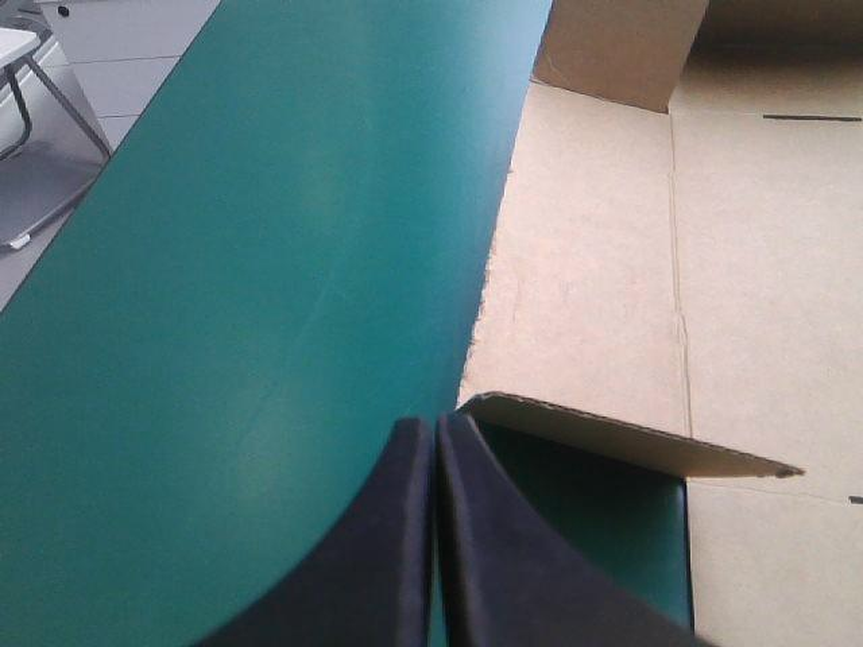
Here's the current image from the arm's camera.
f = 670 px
What's the horizontal offset of the teal-green cover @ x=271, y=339 from the tool tip in this view? Answer in a sentence.
=> Seen from the wrist camera, the teal-green cover is offset from the fingertips by 8.2 centimetres to the left.
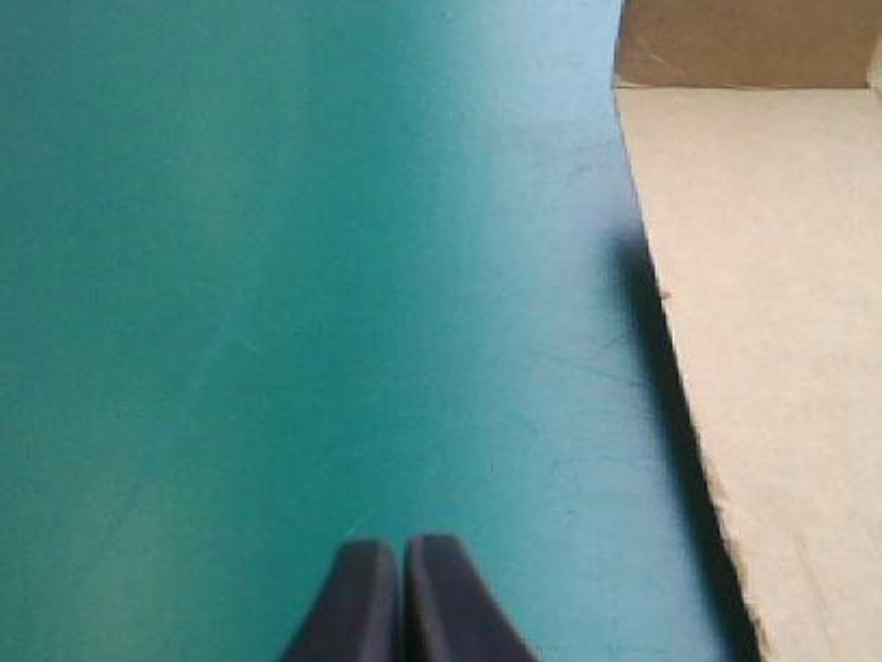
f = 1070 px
What's the horizontal offset of the table cover @ x=137, y=301 from the tool tip in this view? Answer in a sentence.
=> Seen from the wrist camera, the table cover @ x=137, y=301 is offset from the fingertips by 9.2 centimetres to the left.
